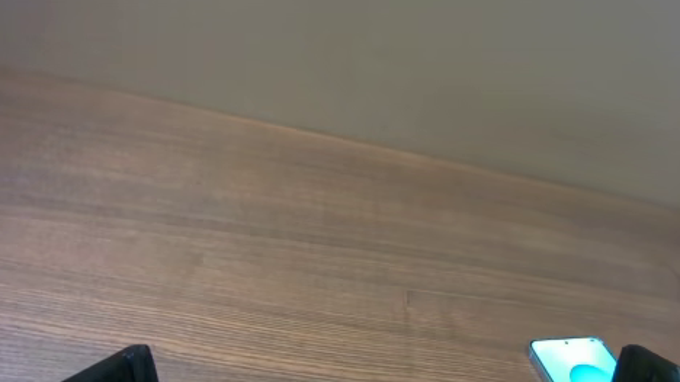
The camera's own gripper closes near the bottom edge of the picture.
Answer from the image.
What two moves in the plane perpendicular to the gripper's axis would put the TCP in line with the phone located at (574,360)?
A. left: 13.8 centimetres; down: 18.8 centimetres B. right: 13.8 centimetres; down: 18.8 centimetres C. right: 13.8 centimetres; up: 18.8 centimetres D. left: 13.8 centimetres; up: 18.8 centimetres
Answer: B
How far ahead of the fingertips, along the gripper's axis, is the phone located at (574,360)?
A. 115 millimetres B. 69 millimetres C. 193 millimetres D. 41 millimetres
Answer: C
